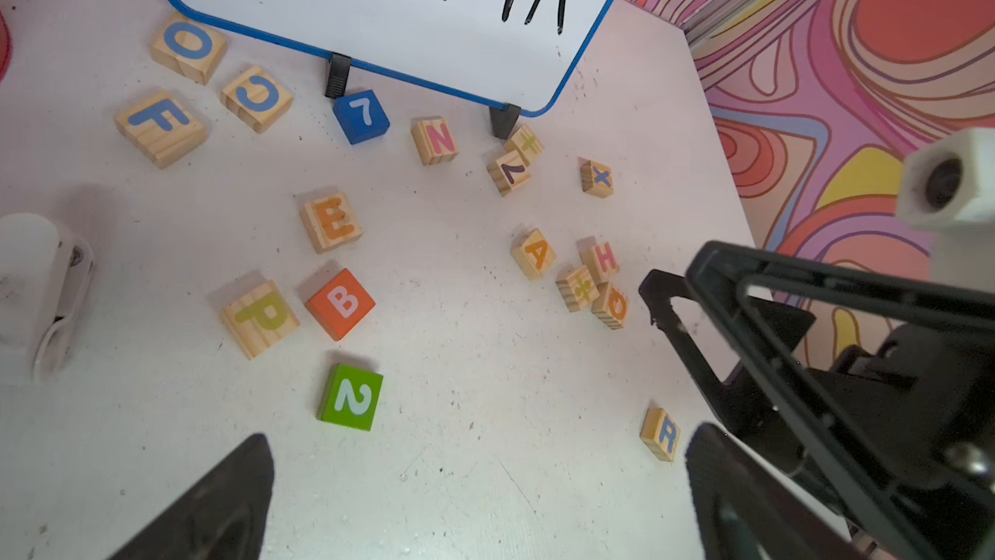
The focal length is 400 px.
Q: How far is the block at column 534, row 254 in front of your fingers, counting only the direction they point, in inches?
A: 9.0 inches.
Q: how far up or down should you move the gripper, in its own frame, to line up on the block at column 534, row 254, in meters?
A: Down 0.080 meters.
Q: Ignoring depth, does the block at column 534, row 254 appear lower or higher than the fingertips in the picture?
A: Higher.
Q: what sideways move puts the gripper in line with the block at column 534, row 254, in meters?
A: Right 0.060 meters.
